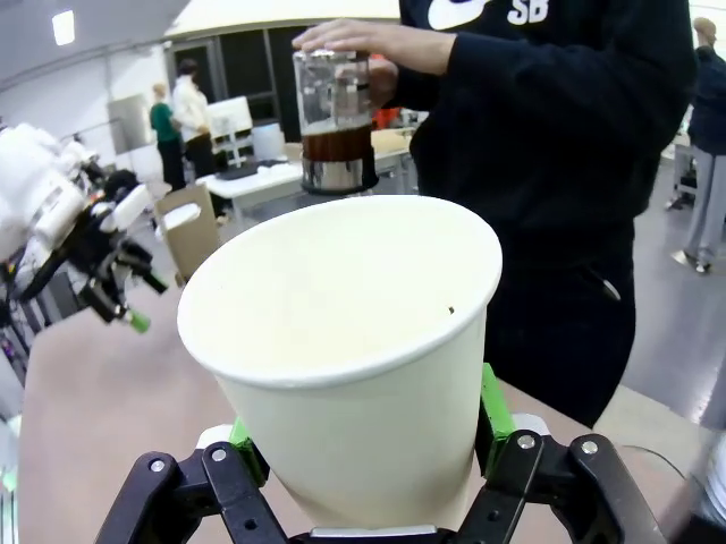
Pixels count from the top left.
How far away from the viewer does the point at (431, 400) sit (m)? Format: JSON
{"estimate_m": 0.082}
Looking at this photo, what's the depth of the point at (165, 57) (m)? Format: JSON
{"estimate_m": 5.335}
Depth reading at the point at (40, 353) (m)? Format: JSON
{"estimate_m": 0.650}
